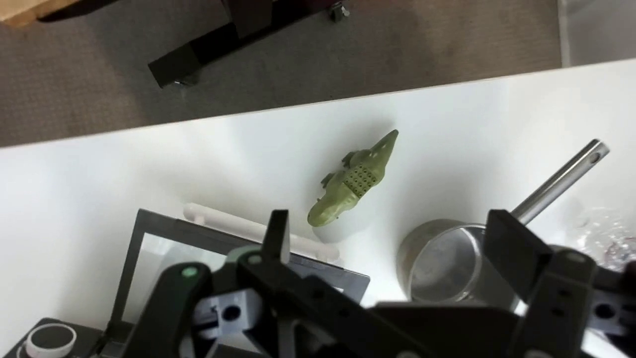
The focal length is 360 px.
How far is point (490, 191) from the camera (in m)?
0.529
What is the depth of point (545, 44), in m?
1.249
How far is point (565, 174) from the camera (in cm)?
45.1
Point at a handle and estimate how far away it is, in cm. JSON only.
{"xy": [593, 153], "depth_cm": 44.1}
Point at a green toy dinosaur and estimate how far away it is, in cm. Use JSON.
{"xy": [348, 184], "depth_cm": 44.5}
